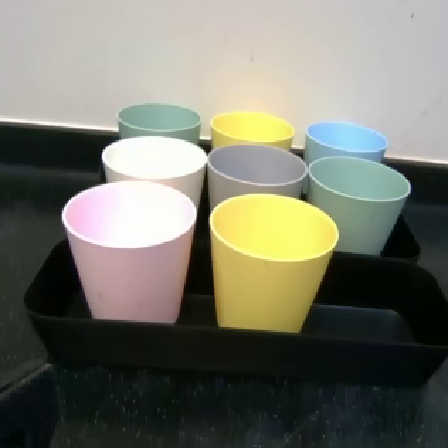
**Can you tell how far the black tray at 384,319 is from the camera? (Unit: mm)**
347 mm

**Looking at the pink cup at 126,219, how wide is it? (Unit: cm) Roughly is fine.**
6 cm

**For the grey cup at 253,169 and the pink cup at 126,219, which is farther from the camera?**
the grey cup

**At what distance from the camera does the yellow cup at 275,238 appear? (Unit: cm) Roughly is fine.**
31 cm

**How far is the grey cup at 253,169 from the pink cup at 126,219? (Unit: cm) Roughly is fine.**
12 cm

